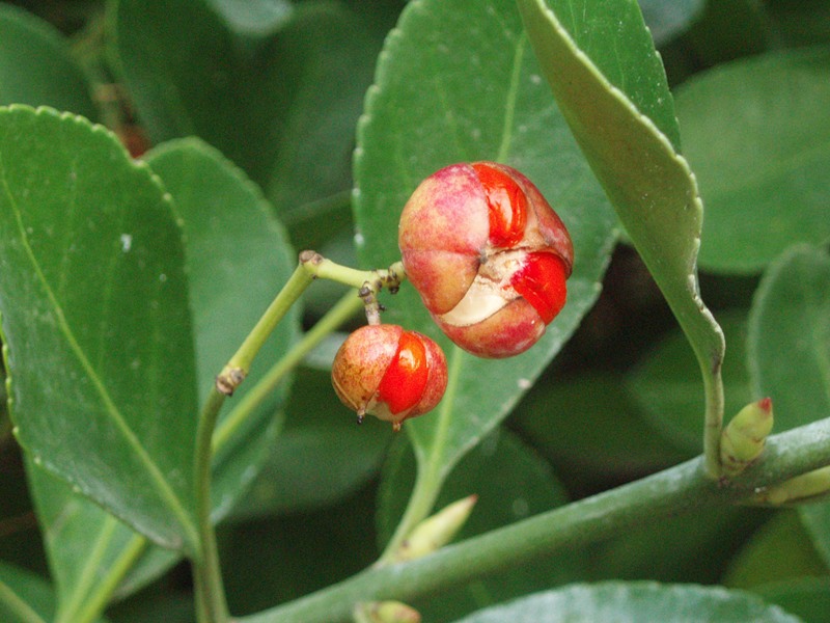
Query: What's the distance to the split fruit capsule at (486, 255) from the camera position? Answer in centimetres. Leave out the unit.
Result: 7.3
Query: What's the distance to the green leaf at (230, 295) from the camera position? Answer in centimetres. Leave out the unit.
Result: 10.9
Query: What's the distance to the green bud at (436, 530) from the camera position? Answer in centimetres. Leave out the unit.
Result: 9.7
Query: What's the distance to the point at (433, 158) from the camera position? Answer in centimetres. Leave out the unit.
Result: 9.7
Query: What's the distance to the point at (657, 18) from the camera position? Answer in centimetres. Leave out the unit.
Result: 11.4
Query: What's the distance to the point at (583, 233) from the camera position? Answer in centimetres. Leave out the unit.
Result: 9.9
